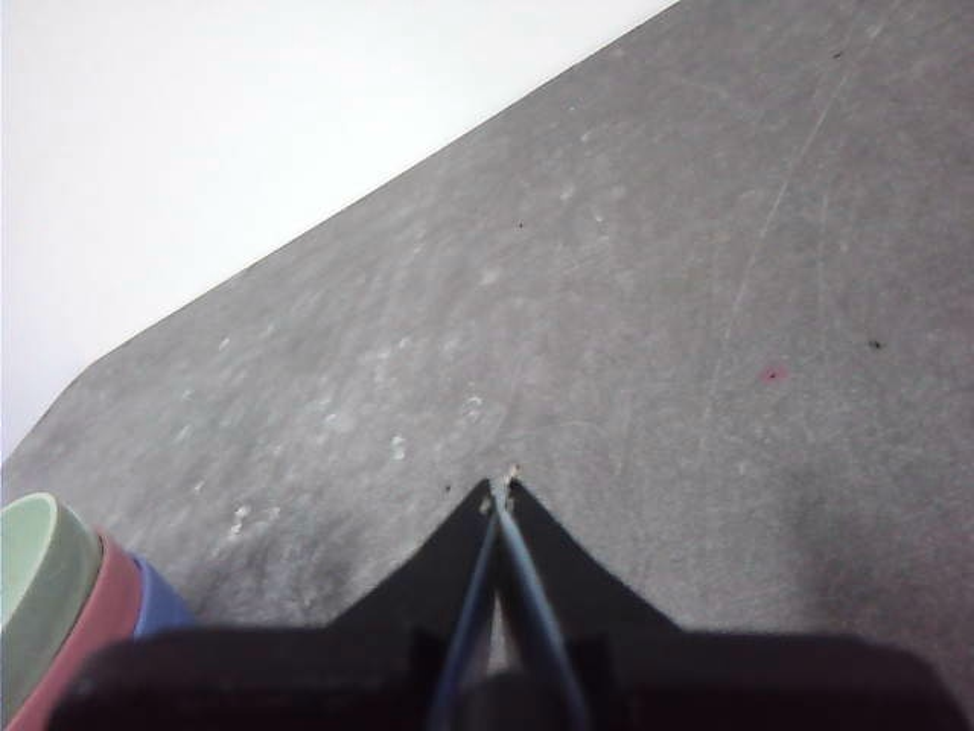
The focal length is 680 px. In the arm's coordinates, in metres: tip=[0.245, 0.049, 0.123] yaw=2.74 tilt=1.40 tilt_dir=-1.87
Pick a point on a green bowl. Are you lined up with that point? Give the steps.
Green bowl: at (49, 549)
Going straight down, the gripper lands: below the picture
Gap right in the picture ≈ -0.190 m
Gap up in the picture ≈ 0.075 m
Picture right, in the arm's axes = (cos(yaw), sin(yaw)) = (cos(2.74), sin(2.74)) = (-0.920, 0.391)
Picture up, in the arm's axes = (-sin(yaw), cos(yaw)) = (-0.391, -0.920)
Move = gap right × picture right + gap up × picture up = -0.190 × (-0.920, 0.391) + 0.075 × (-0.391, -0.920) = (0.145, -0.143) m
Target = tip + move = (0.245, 0.049) + (0.145, -0.143) = (0.390, -0.094) m
Distance to move = √(0.145² + (-0.143)²) = 0.204 m
Lined up (within 0.02 m)? 0.204 ≥ 0.02, so no
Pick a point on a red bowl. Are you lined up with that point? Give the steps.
Red bowl: at (107, 620)
Going straight down, the gripper lands: below the picture
Gap right in the picture ≈ -0.183 m
Gap up in the picture ≈ 0.061 m
Picture right, in the arm's axes = (cos(yaw), sin(yaw)) = (cos(2.74), sin(2.74)) = (-0.920, 0.391)
Picture up, in the arm's axes = (-sin(yaw), cos(yaw)) = (-0.391, -0.920)
Move = gap right × picture right + gap up × picture up = -0.183 × (-0.920, 0.391) + 0.061 × (-0.391, -0.920) = (0.145, -0.128) m
Target = tip + move = (0.245, 0.049) + (0.145, -0.128) = (0.390, -0.079) m
Distance to move = √(0.145² + (-0.128)²) = 0.193 m
Lined up (within 0.02 m)? 0.193 ≥ 0.02, so no
